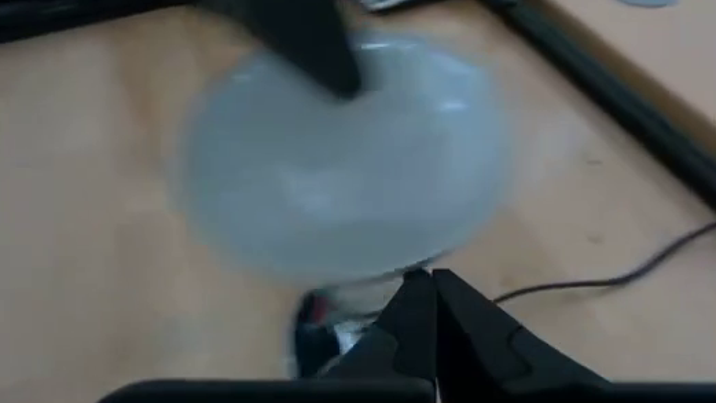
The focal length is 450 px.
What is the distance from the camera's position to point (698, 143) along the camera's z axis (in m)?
0.310

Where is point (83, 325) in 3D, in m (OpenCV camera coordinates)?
(-0.163, 0.073, 0.274)

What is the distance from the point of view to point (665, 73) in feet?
1.252

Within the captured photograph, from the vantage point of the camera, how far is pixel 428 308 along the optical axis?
8.1cm

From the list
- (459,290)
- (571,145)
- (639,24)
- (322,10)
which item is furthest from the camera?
(639,24)

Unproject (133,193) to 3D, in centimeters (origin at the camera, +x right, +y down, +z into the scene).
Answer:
(-16.2, -0.6, 33.6)

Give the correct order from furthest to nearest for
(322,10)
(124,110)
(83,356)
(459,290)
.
(124,110) > (83,356) > (322,10) > (459,290)

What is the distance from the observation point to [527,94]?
379 mm

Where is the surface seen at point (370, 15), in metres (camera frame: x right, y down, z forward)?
(0.013, -0.192, 0.466)

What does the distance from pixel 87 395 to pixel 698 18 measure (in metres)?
0.599

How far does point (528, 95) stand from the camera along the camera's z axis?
0.378m

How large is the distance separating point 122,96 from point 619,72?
447 millimetres

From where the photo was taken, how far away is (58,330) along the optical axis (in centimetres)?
27.3

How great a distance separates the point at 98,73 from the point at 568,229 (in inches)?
16.73

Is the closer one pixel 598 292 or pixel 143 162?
pixel 598 292

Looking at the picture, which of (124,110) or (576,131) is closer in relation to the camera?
(576,131)

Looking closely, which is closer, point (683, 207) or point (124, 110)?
point (683, 207)

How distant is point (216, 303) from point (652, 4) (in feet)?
1.666

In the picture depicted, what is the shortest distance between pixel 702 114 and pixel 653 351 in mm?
222

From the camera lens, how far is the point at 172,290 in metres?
0.285

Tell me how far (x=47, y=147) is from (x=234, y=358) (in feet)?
0.816

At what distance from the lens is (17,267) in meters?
0.303

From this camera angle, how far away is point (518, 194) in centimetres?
31.3
